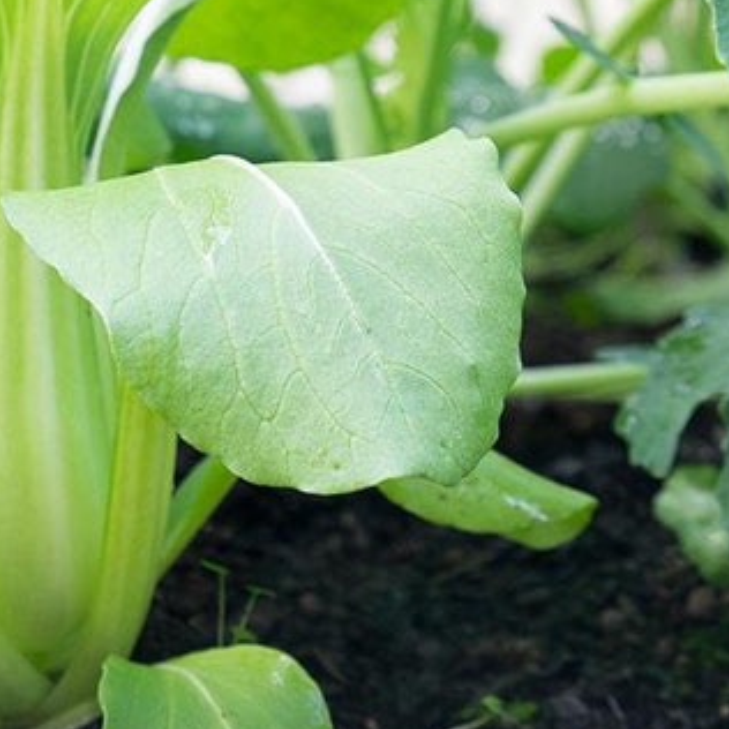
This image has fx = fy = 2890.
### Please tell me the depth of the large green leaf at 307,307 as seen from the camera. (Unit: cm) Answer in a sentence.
The large green leaf at 307,307 sits 49.2 centimeters from the camera.

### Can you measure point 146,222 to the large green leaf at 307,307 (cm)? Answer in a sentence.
The Euclidean distance from point 146,222 to the large green leaf at 307,307 measures 3.4 centimeters.

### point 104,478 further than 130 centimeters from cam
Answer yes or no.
No.

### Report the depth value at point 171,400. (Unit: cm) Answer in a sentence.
Relative to the camera, point 171,400 sits at a depth of 48.6 centimeters.

